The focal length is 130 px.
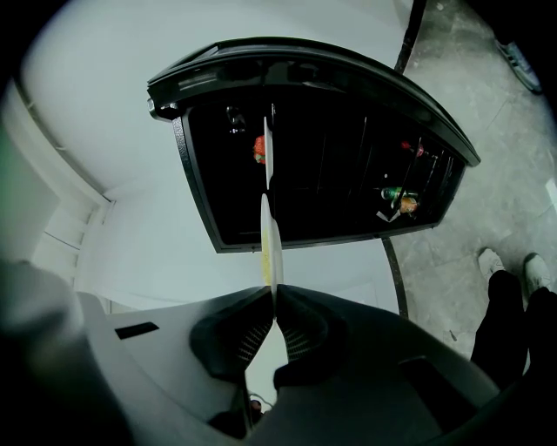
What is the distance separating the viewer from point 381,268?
0.72 m

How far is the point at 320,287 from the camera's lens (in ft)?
2.25

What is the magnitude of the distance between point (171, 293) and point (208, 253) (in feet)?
1.20

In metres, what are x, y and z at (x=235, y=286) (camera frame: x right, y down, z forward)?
(-0.235, 0.357, 0.676)

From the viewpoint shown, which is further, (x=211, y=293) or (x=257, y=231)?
(x=211, y=293)

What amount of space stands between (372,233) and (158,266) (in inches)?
47.09

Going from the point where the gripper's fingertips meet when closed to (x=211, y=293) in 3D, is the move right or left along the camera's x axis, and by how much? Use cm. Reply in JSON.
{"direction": "left", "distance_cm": 37.2}

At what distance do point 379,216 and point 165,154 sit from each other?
135.0 cm

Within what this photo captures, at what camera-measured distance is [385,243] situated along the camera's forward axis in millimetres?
788

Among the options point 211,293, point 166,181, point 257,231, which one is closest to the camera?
point 257,231

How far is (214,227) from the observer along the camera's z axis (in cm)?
30.6

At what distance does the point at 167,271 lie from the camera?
2.242 feet

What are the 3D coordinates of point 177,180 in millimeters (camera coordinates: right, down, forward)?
(-830, -345, 907)

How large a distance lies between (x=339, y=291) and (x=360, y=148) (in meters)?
0.74

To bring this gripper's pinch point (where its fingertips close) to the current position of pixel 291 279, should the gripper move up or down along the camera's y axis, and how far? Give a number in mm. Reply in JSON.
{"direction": "down", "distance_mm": 268}

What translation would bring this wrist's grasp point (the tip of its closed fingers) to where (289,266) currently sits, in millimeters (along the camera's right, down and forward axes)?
(76, 199, 628)

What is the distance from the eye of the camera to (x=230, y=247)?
350mm

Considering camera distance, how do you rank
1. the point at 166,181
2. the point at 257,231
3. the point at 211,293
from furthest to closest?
the point at 166,181 > the point at 211,293 > the point at 257,231

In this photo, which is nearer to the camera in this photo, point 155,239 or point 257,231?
point 257,231

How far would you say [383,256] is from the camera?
759 millimetres

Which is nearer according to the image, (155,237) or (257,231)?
(257,231)

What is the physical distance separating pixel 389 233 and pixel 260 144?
1.645 ft

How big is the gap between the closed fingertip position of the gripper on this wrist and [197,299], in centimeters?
80.0

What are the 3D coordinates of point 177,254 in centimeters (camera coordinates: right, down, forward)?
(-65.5, 21.3, 73.3)

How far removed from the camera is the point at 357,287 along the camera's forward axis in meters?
0.68

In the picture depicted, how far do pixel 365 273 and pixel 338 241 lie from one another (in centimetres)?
56.9

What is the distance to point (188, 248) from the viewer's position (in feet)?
2.47
